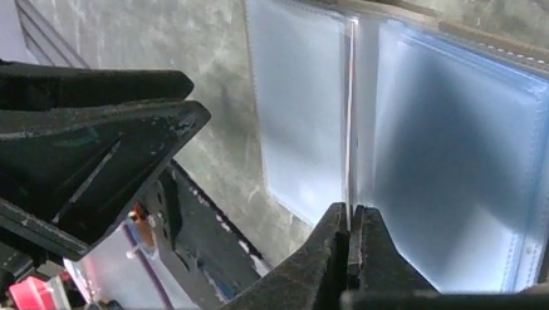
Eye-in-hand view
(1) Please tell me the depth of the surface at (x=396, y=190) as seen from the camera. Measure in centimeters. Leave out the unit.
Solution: 18.3
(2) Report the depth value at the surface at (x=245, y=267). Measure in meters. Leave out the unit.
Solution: 0.352
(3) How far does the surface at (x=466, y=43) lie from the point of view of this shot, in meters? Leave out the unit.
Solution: 0.141
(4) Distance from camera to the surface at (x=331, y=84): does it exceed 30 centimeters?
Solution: no
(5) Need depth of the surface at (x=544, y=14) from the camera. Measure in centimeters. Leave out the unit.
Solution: 12.4
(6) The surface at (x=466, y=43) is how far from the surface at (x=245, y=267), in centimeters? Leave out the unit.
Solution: 24.3
